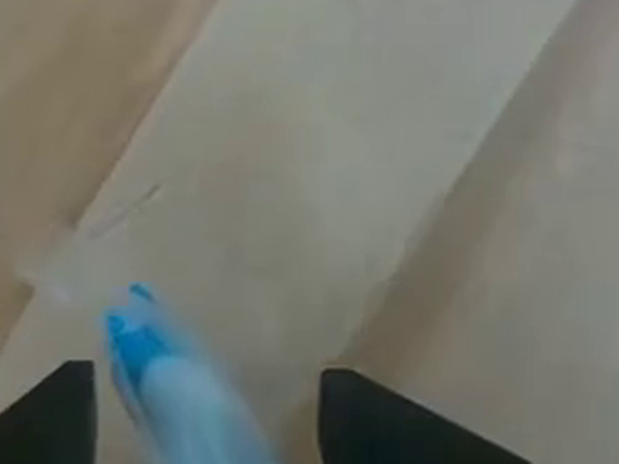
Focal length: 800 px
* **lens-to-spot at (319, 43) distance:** 0.123 metres.
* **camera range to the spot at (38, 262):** 0.118 metres.
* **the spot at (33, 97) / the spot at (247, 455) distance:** 0.063 metres.
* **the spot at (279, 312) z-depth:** 0.125 metres.
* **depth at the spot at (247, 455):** 0.118 metres.
